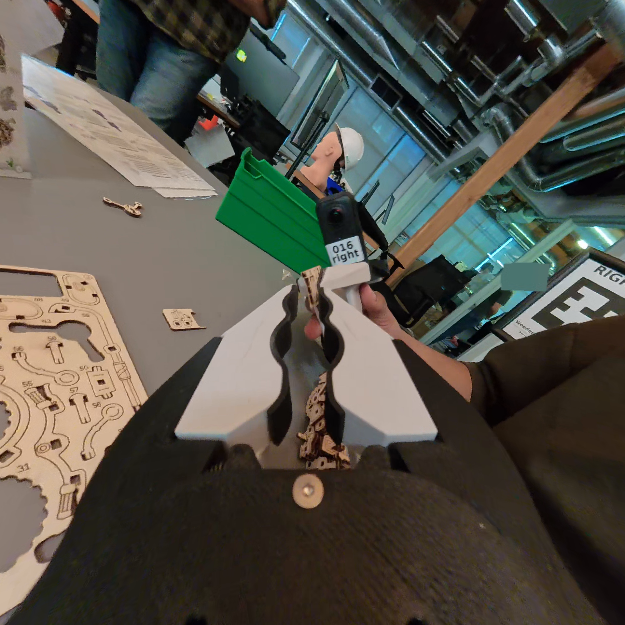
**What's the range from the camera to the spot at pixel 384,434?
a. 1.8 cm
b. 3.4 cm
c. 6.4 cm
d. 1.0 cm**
c

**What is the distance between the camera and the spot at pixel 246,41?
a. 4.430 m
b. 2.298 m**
a

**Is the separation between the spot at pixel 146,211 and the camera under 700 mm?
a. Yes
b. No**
a

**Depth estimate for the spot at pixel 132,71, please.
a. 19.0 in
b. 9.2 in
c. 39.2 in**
c

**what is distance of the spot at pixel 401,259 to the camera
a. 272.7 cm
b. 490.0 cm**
a

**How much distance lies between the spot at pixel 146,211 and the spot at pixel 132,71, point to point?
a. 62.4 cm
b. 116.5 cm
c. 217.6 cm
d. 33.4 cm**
b

